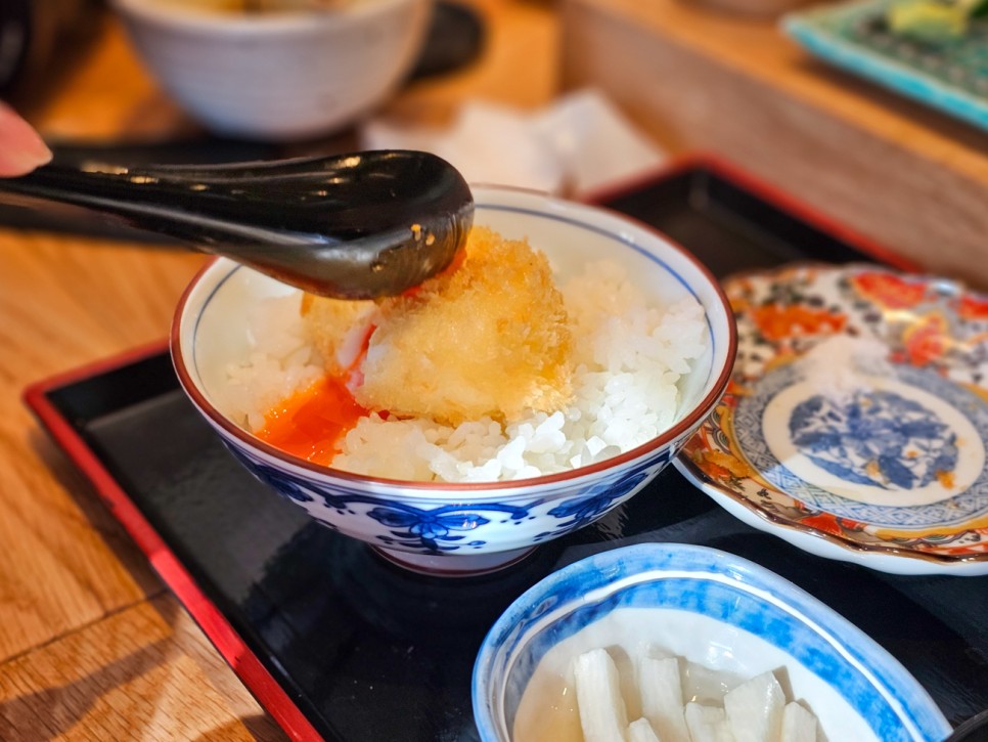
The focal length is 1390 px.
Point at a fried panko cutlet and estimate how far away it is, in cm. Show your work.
Pixel: (472, 341)
Opposite edges: (355, 396), (562, 298)
Size in the image = sqrt((562 - 355)**2 + (396 - 298)**2) = 229 px
True size ~ 4.6 cm
Depth = focal length * true size / size in the image = 1390 * 4.6 / 229 = 27.9 cm
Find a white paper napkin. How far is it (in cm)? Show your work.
Pixel: (533, 143)
Opposite edges: (361, 137), (664, 154)
Size in the image = sqrt((664 - 361)**2 + (154 - 137)**2) = 303 px
True size ~ 11.3 cm
Depth = focal length * true size / size in the image = 1390 * 11.3 / 303 = 51.8 cm
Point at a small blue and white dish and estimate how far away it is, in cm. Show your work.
Pixel: (702, 634)
Opposite edges: (497, 621), (935, 703)
Size in the image = sqrt((935 - 497)**2 + (703 - 621)**2) = 446 px
True size ~ 8.7 cm
Depth = focal length * true size / size in the image = 1390 * 8.7 / 446 = 27.1 cm
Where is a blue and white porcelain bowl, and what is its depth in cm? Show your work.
Pixel: (466, 507)
Opposite edges: (225, 441), (732, 355)
Size in the image = sqrt((732 - 225)**2 + (441 - 355)**2) = 514 px
True size ~ 10.2 cm
Depth = focal length * true size / size in the image = 1390 * 10.2 / 514 = 27.6 cm
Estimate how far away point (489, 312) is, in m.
0.280
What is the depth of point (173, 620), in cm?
30.2
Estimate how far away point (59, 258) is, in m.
0.444
